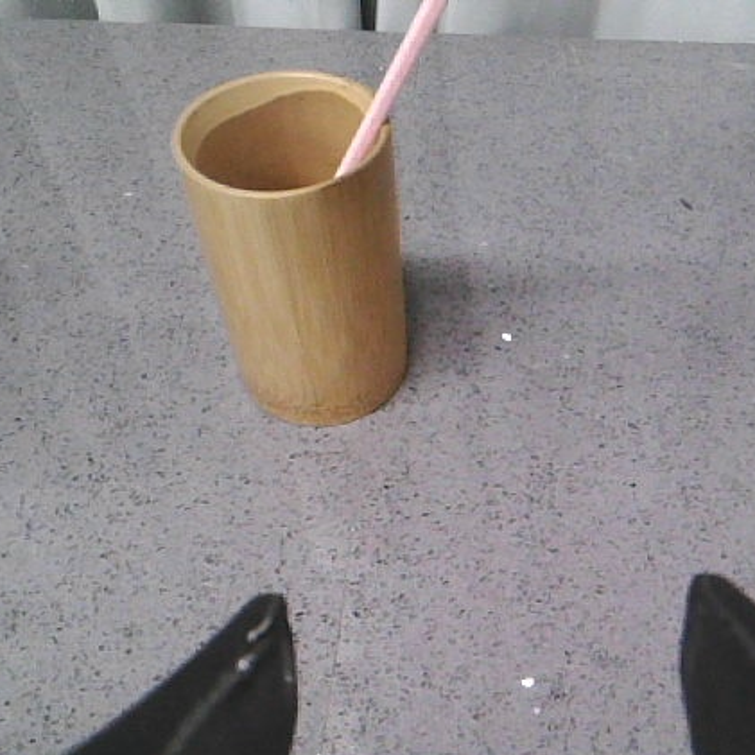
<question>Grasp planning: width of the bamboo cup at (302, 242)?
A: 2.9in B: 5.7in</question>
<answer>A</answer>
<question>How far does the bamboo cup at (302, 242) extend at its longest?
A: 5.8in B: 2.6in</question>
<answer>A</answer>
